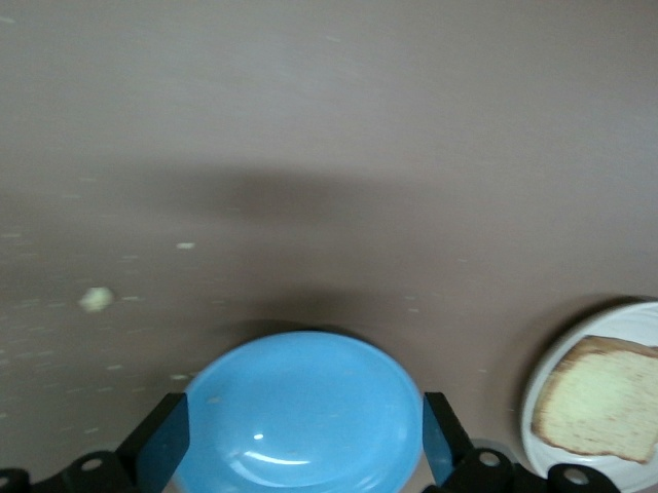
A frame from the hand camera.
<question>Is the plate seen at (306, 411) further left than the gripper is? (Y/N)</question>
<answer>Y</answer>
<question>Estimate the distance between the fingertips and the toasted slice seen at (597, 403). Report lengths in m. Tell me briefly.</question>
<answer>roughly 0.336 m</answer>
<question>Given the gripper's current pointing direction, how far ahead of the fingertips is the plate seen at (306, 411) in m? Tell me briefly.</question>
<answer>Approx. 0.160 m.</answer>
